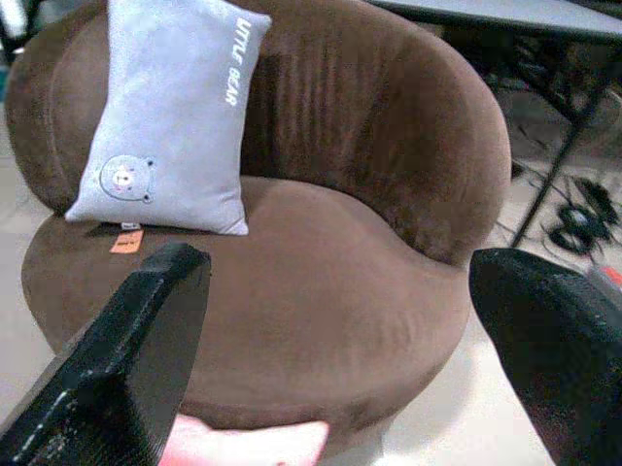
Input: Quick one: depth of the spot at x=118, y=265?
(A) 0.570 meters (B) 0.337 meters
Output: A
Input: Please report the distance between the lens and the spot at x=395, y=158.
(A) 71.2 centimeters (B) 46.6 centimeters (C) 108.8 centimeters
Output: A
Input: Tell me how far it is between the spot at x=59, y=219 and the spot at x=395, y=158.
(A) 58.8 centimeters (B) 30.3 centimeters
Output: A
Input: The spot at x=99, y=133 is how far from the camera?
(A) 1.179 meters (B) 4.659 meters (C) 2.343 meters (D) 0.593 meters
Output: D
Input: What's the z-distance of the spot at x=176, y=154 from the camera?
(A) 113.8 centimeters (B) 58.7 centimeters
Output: B
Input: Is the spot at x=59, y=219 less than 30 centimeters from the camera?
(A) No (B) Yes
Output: A
